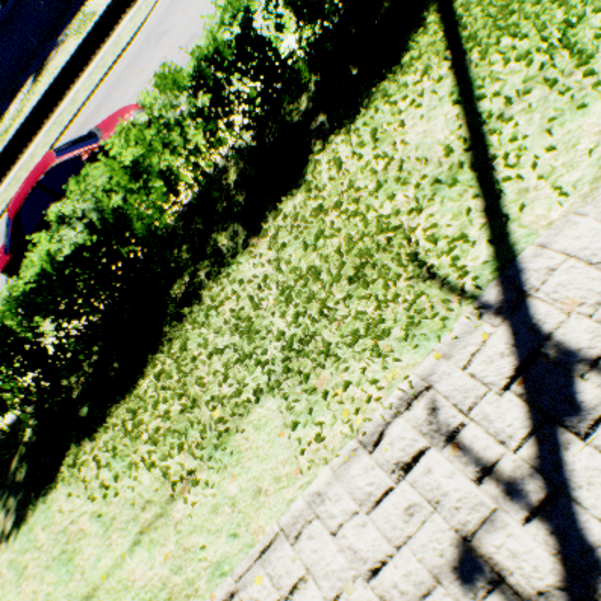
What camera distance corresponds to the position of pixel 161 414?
6.53 meters

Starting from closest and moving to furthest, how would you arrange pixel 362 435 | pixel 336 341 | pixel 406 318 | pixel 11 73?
pixel 362 435 → pixel 406 318 → pixel 336 341 → pixel 11 73

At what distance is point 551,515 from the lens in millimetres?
3392

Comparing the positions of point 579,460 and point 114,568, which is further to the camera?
point 114,568

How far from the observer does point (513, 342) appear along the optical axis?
4.21 meters

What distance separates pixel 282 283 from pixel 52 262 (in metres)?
3.62

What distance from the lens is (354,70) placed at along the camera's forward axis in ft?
25.9

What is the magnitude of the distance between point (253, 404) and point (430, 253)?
8.49ft

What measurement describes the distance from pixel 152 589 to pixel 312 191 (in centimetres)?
546

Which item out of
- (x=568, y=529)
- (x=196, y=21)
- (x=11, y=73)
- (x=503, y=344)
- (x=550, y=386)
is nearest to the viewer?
(x=568, y=529)

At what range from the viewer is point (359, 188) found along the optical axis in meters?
6.40

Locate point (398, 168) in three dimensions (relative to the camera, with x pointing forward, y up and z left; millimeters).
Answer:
(6124, 1549, -1169)

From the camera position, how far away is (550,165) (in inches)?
193

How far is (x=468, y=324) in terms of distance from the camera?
4.55 m

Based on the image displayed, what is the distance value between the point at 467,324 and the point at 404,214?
172 centimetres

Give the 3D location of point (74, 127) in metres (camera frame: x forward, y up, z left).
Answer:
(17.45, 6.04, 8.05)

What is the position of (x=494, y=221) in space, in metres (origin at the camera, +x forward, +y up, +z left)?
(4.99, 0.74, -1.89)

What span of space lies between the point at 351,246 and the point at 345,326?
112 centimetres

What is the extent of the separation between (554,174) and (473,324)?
165cm

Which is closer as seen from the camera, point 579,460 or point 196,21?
point 579,460

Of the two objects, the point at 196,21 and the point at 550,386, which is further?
the point at 196,21

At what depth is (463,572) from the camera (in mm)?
3490

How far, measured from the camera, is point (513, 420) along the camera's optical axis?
3.88 meters
